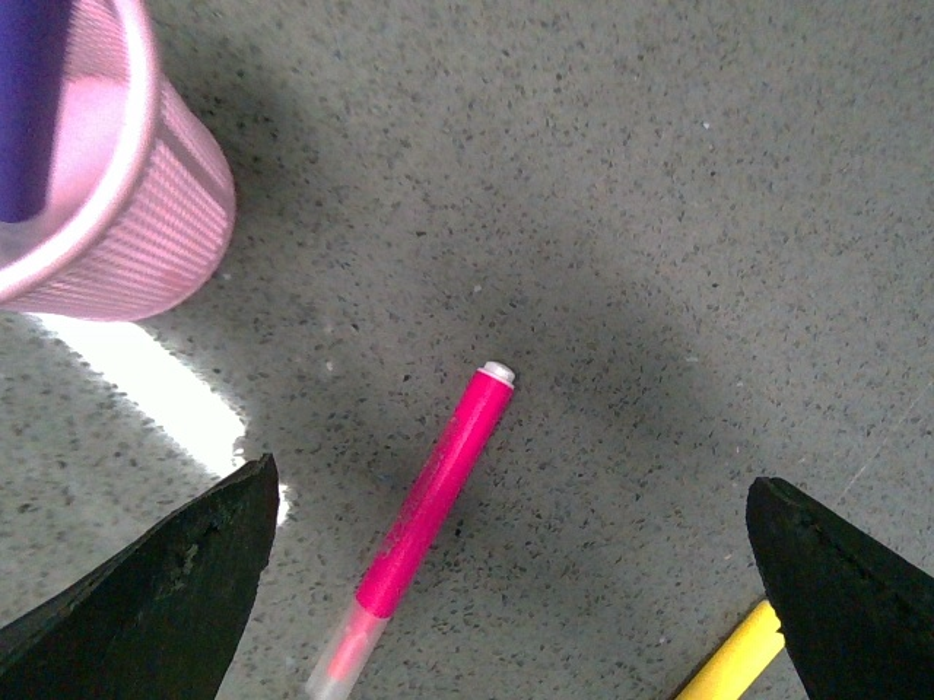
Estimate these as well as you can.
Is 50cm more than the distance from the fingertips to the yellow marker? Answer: Yep.
